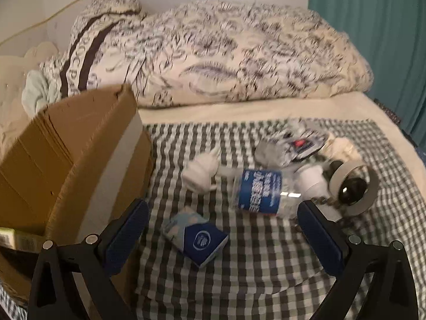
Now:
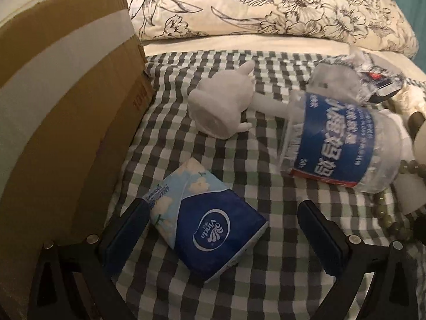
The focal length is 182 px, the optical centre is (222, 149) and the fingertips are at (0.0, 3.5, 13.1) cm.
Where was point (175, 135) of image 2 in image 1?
[173, 192]
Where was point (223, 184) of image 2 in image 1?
[204, 219]
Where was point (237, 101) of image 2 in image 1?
[209, 173]
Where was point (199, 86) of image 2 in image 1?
[186, 165]
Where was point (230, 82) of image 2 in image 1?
[204, 162]
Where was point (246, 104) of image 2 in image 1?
[214, 173]
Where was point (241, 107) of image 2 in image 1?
[211, 175]
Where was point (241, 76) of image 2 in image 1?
[211, 157]
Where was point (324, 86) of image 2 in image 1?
[263, 155]
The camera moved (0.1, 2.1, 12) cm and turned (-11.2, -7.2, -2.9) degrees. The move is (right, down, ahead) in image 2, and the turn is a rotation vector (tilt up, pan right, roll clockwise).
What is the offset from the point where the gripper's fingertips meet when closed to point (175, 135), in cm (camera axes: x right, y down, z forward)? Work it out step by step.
Match in image 1: (173, 192)
Lens distortion: too large to triangulate
Estimated depth ≈ 16.4 cm
Right of the camera = (x − centre x) × depth ÷ focal length = (175 − 222) × 16.4 ÷ 182 = -4.2 cm
Down from the camera = (y − centre y) × depth ÷ focal length = (135 − 149) × 16.4 ÷ 182 = -1.3 cm
Offset = (right, down, depth) − fingertips = (-4.2, -1.3, 16.4) − (0.0, 3.5, 13.1) = (-4.2, -4.8, 3.3) cm
Between the fingers? no
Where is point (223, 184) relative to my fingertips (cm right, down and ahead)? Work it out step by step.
Match in image 1: (204, 219)
Lens distortion: small
Corrected for the turn = (204, 219) rotated by (11.2, 7.2, 2.9) degrees = (225, 180)
Shift in y = 180 − 184 = -4 px, too small to triangulate
Estimated depth ≈ 11.5 cm
Right of the camera = (x − centre x) × depth ÷ focal length = (223 − 222) × 11.5 ÷ 182 = 0.1 cm
Down from the camera = (y − centre y) × depth ÷ focal length = (184 − 149) × 11.5 ÷ 182 = 2.2 cm
Offset = (right, down, depth) − fingertips = (0.1, 2.2, 11.5) − (0.0, 3.5, 13.1) = (0.1, -1.3, -1.6) cm
Between the fingers? maybe
